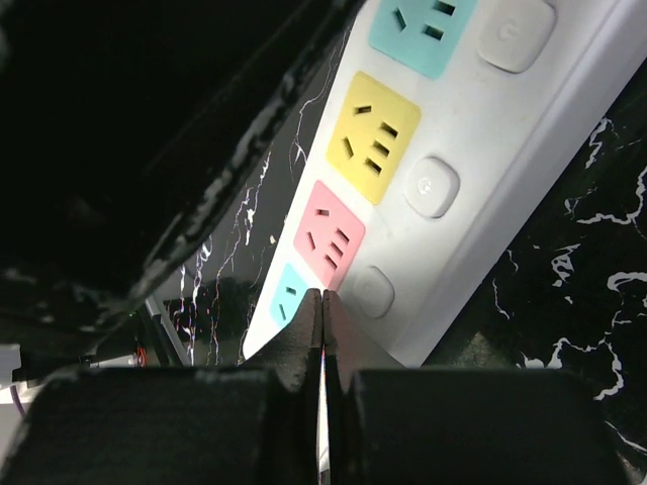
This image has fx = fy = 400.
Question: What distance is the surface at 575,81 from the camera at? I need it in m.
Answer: 0.085 metres

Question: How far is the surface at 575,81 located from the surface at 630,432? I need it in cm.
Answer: 9.4 centimetres

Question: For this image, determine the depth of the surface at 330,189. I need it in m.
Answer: 0.149 metres

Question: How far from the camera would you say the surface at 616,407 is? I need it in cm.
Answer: 10.8 centimetres

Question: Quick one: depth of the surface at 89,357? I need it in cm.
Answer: 46.1 centimetres

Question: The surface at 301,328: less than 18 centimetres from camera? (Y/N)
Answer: Y

